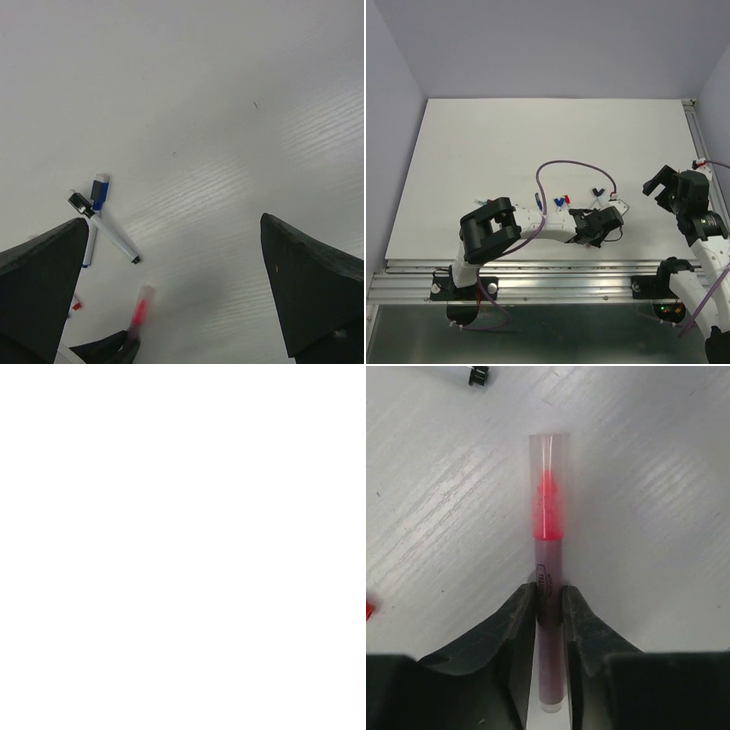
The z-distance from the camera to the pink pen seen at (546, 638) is 14.6cm.
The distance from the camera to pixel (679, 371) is 12.5cm.
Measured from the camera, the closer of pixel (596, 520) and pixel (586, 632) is pixel (586, 632).
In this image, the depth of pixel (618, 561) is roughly 14.5cm.
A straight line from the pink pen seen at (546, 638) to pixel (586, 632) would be 5.5cm long.
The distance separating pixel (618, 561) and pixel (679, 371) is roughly 7.5cm.
